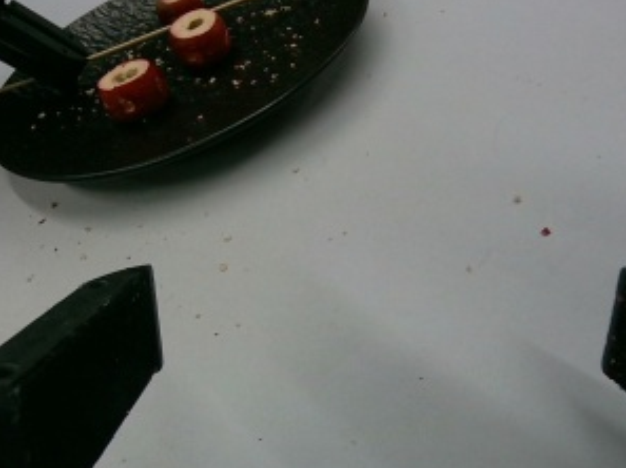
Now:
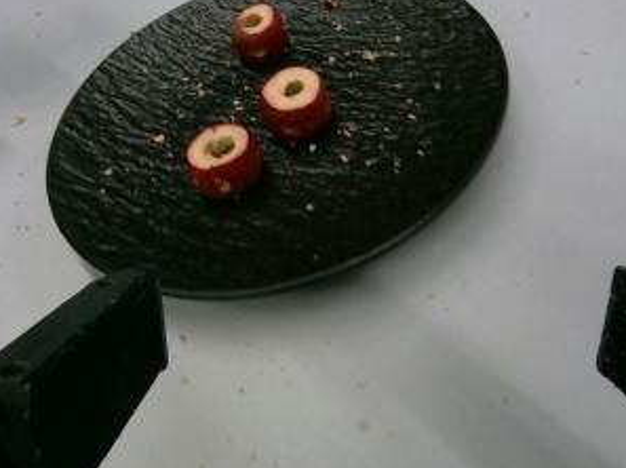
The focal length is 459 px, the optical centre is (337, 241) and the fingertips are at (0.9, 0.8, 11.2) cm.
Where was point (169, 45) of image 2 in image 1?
[108, 26]
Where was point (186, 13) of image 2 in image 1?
[124, 1]
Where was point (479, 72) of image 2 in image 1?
[348, 5]
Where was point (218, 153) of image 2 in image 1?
[124, 78]
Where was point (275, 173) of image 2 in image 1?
[179, 101]
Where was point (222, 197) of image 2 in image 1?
[128, 118]
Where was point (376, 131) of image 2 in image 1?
[264, 61]
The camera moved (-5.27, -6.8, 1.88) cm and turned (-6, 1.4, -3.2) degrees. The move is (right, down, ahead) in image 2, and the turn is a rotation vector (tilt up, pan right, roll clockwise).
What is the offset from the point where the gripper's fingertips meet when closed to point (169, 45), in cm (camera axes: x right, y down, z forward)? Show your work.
Match in image 1: (108, 26)
Lens distortion: small
Without the rotation = (108, 26) rotated by (6, -1.4, 3.2) degrees = (94, -53)
Parallax in y = -53 − 45 = -98 px
Pixels from centre = -53 − 241 = -294 px
Depth = (focal length × move down − pixels from centre × move ahead) ÷ parallax = (459 × (-6.8) − (-294) × 1.88) ÷ (-98) = (-3121.2 − (-552.72)) ÷ (-98) = -2568.48 ÷ (-98) = 26.2 cm
Right of the camera ≈ -9.7 cm
Down from the camera ≈ -11.3 cm
Offset = (right, down, depth) − fingertips = (-9.7, -11.3, 26.2) − (0.9, 0.8, 11.2) = (-10.6, -12.1, 15.0) cm
Is that point where the fingertips would close? no
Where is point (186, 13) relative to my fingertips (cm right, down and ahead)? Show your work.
Match in image 1: (124, 1)
Lens distortion: small
Without the rotation = (124, 1) rotated by (6, -1.4, 3.2) degrees = (112, -81)
Parallax in y = -81 − 13 = -94 px
Pixels from centre = -81 − 241 = -322 px
Depth = (focal length × move down − pixels from centre × move ahead) ÷ parallax = (459 × (-6.8) − (-322) × 1.88) ÷ (-94) = (-3121.2 − (-605.36)) ÷ (-94) = -2515.84 ÷ (-94) = 26.8 cm
Right of the camera = (x − centre x) × depth ÷ focal length = (186 − 337) × 26.8 ÷ 459 = -8.8 cm
Down from the camera = (y − centre y) × depth ÷ focal length = (13 − 241) × 26.8 ÷ 459 = -13.3 cm
Offset = (right, down, depth) − fingertips = (-8.8, -13.3, 26.8) − (0.9, 0.8, 11.2) = (-9.7, -14.1, 15.6) cm
Is that point where the fingertips would close? no
